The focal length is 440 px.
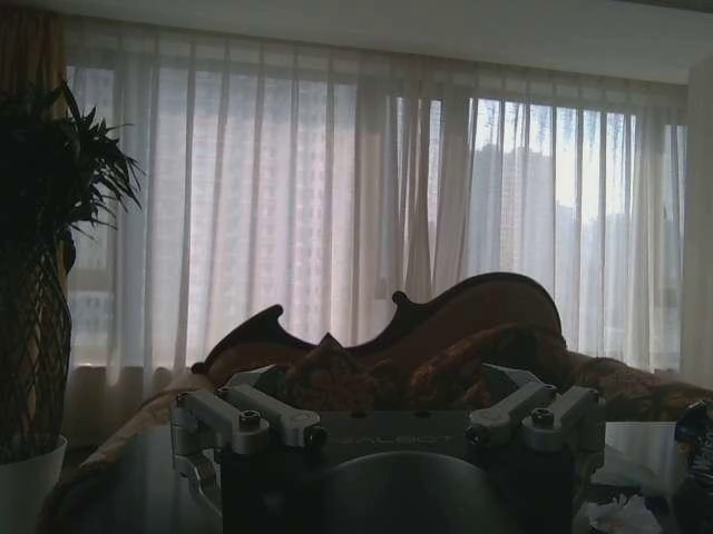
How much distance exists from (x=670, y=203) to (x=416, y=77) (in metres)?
1.93

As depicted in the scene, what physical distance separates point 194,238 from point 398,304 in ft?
4.07

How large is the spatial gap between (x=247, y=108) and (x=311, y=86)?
393 millimetres

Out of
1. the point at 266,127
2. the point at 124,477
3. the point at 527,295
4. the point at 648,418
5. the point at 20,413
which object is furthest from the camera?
the point at 266,127

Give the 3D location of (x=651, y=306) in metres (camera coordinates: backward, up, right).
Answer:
(-2.952, -0.237, 1.984)

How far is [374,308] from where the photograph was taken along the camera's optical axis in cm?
263.8

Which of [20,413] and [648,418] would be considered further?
[20,413]

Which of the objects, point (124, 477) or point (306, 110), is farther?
point (306, 110)

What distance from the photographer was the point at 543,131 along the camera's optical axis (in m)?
2.83

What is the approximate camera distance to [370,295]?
263.4 cm

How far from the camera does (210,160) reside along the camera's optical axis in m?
2.49

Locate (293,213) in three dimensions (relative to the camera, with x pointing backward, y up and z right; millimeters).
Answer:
(-2563, 342, -375)

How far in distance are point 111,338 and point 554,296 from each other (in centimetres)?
265.2

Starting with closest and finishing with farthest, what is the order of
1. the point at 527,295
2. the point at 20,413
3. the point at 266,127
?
the point at 20,413, the point at 527,295, the point at 266,127

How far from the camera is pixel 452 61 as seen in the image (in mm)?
2726

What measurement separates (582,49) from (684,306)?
149.3cm

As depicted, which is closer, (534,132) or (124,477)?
(124,477)

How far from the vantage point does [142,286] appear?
2.44 m

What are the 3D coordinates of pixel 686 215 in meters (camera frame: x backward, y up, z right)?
(-2.368, 0.306, 1.786)

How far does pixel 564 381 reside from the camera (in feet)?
5.71

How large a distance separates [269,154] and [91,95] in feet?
3.33

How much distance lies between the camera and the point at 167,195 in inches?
96.88

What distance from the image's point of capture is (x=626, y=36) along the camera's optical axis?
2.15 m
